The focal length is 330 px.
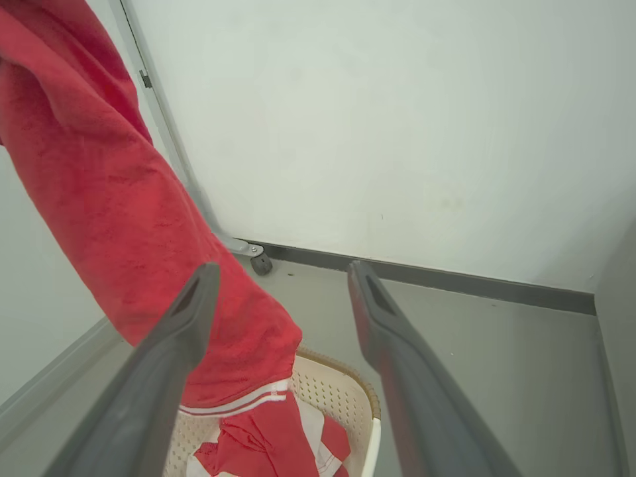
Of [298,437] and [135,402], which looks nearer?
[135,402]

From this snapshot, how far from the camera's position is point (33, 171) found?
0.150 meters

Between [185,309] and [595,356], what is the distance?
65.4cm

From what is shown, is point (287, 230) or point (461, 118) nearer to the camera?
point (461, 118)

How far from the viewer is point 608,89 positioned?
411mm

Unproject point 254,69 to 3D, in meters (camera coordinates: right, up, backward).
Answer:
(-0.115, 0.307, -0.598)

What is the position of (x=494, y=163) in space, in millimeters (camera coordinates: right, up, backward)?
(273, 114, -517)

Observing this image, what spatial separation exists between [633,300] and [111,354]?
35.20 inches

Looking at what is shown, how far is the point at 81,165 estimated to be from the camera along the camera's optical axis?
0.157m

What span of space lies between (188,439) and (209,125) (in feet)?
2.021

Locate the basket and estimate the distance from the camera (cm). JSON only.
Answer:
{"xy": [336, 391], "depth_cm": 42.7}

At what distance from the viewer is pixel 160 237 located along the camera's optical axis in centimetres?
17.6

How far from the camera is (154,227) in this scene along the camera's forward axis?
17.4 centimetres

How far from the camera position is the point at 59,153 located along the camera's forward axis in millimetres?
152

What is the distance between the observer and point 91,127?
15.1 centimetres

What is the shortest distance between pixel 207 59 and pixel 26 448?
2.628 ft

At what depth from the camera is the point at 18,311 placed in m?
0.516

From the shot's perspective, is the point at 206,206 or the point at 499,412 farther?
the point at 206,206
